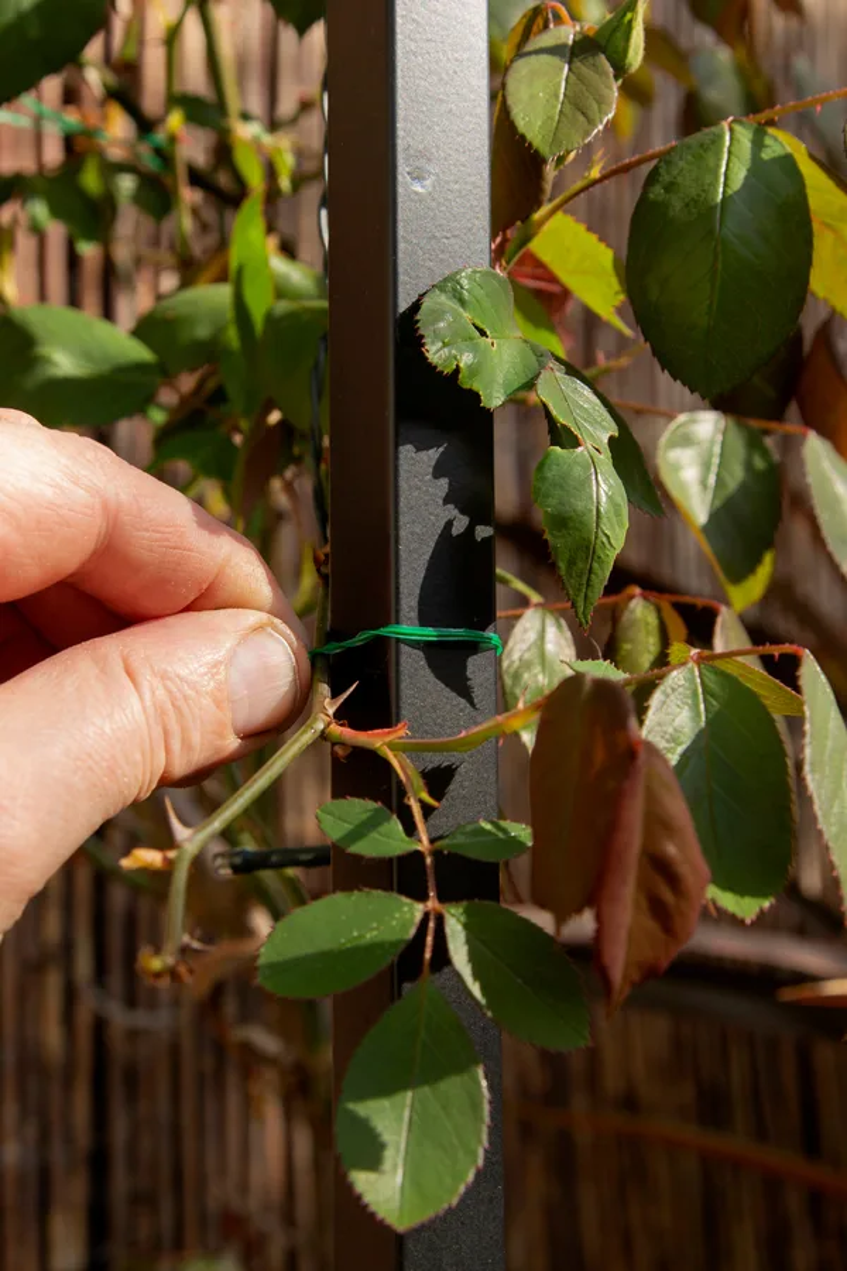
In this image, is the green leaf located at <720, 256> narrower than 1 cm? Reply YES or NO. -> NO
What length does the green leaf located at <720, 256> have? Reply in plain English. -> Around 4.3 cm long.
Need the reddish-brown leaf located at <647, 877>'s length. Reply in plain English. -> It's 3.2 cm long.
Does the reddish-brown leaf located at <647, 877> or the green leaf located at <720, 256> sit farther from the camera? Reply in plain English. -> The green leaf, it's more distant.
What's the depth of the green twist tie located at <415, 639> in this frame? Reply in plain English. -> Depth: 25.8 cm.
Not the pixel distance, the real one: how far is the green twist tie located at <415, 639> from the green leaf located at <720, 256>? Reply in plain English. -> Roughly 7.6 cm.
